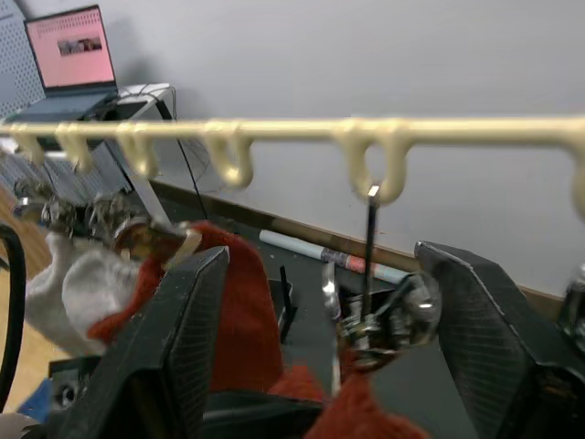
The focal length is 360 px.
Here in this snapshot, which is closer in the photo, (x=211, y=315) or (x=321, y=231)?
(x=211, y=315)

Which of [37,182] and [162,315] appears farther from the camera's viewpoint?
[37,182]

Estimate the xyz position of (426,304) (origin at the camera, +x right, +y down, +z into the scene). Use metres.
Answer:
(0.033, 0.022, 0.088)

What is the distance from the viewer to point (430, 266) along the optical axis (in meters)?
0.093

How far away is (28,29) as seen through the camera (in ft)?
3.489

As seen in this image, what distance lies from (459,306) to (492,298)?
0.040ft

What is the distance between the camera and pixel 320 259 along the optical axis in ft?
3.851

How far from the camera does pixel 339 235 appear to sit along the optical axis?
44.84 inches

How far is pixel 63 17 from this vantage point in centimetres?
102.3

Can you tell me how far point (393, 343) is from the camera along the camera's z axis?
0.094 metres

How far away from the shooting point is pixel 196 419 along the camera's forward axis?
71mm

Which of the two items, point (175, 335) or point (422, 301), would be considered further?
point (422, 301)

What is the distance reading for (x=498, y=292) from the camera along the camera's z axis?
0.231 ft

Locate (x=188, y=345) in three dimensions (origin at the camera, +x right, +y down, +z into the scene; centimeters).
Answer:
(-2.0, 2.5, 6.8)

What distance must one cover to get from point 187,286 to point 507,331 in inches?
2.44

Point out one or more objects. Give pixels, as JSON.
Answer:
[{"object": "clip", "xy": [369, 320]}]

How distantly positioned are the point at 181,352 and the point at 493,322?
2.30 inches
